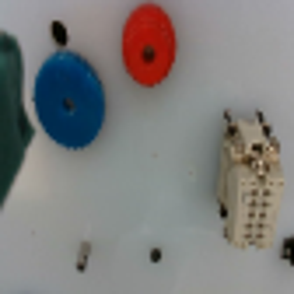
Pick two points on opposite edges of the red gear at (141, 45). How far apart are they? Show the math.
Actual size ≈ 5.2 cm
Opposite edges: (124, 45), (173, 45)
Size in the image = 173 - 124 = 49 px
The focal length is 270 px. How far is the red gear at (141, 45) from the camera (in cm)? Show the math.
Depth = focal length × actual size / size in the image = 270 × 5.2 / 49 = 28.7 cm
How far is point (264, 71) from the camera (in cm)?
29.9
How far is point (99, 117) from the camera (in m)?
0.326
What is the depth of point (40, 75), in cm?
30.9
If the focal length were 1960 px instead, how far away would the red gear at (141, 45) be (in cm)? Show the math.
Depth = focal length × actual size / size in the image = 1960 × 5.2 / 49 = 208.0 cm
